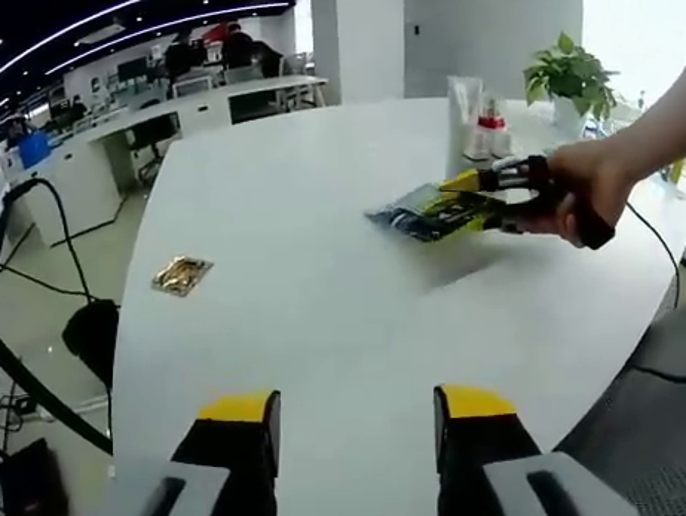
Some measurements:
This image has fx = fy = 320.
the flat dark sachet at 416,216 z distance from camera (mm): 373
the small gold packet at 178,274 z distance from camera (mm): 345
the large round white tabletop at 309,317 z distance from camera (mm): 286
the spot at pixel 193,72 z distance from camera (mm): 2580
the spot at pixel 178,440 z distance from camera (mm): 186
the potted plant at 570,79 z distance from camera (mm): 741
